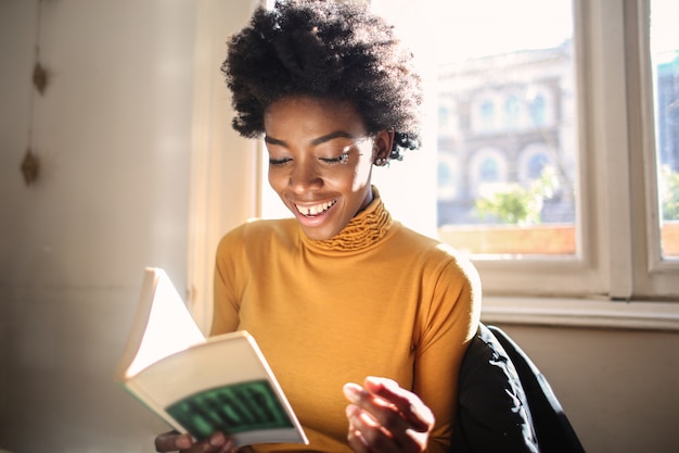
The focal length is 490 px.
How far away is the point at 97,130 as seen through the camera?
1.58 metres

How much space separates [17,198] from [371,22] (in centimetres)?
139

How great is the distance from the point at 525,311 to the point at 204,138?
99 centimetres

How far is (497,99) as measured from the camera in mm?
1739

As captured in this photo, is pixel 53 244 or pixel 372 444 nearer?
pixel 372 444

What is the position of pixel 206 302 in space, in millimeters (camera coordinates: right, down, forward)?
(-375, 214, 1395)

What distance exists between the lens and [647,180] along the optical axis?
3.90 ft

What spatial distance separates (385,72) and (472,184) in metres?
1.21

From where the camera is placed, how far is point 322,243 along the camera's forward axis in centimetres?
98

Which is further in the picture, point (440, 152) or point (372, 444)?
point (440, 152)

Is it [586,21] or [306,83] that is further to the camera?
[586,21]

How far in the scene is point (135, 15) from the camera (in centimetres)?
156

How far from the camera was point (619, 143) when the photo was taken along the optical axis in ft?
3.97

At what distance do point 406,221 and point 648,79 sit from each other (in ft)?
2.25

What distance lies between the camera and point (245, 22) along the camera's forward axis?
54.7 inches

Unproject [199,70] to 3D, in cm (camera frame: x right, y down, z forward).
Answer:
(-41, -45, 143)

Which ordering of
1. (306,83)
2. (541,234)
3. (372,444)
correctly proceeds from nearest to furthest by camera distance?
(372,444), (306,83), (541,234)

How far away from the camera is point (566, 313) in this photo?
3.94 feet

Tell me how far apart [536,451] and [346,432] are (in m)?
0.33

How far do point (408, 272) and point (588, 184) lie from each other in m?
0.65

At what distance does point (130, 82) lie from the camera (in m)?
1.55

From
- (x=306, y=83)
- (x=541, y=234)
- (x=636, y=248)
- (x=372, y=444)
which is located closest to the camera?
(x=372, y=444)

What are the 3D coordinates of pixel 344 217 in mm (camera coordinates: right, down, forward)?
(9, -16, 901)
